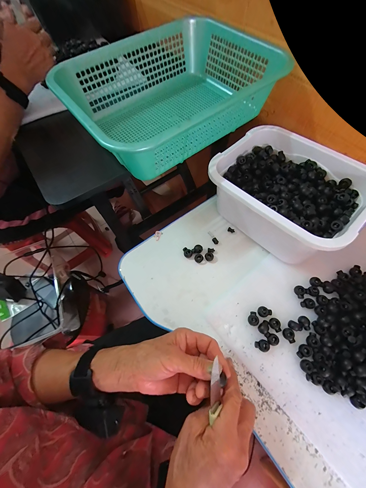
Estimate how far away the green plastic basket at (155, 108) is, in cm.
40.5
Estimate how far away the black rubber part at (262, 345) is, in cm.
31.7
